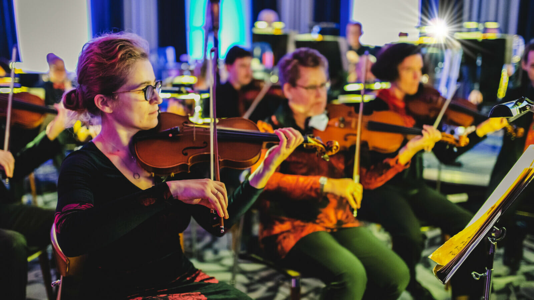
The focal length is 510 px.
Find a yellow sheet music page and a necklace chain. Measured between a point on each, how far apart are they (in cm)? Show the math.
Yellow sheet music page: pixel (468, 231), depth: about 129.4 cm
Necklace chain: pixel (126, 164), depth: about 139.2 cm
Difference across the image: about 90.7 cm
Depth difference = 139.2 - 129.4 = 9.8 cm
Distance = sqrt(difference across the image^2 + depth difference^2) = sqrt(90.7^2 + 9.8^2) = 91.2 cm
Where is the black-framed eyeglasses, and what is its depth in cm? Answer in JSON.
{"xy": [147, 90], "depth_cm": 137.5}
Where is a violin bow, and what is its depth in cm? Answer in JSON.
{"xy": [359, 127], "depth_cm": 184.7}
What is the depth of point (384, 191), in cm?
203.8
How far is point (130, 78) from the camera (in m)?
1.360
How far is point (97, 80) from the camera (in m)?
1.350
